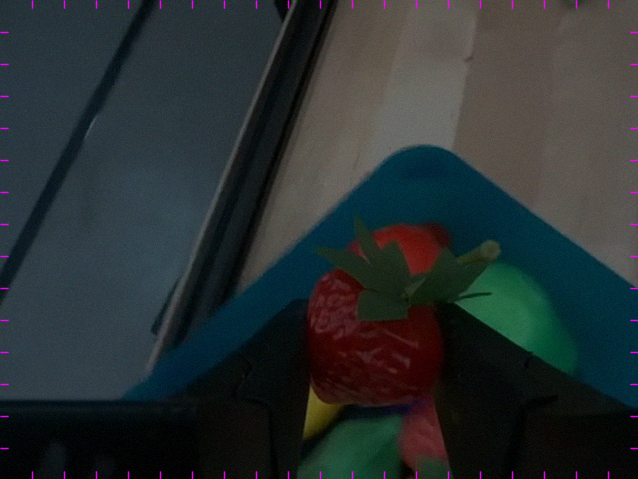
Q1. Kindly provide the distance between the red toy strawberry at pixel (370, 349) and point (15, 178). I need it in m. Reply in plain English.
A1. Point (15, 178) lies at a distance from the red toy strawberry at pixel (370, 349) of about 1.842 m.

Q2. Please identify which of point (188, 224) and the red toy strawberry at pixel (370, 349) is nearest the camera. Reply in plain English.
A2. Between point (188, 224) and the red toy strawberry at pixel (370, 349), the lens is nearest to the red toy strawberry at pixel (370, 349).

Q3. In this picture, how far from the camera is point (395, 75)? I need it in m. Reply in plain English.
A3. Seen from the camera, point (395, 75) lies at a depth of 0.270 m.

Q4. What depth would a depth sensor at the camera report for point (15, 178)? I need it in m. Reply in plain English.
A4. The camera is separated from point (15, 178) by 1.549 m.

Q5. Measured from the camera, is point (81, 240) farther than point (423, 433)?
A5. yes

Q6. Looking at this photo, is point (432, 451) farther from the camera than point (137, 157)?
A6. no

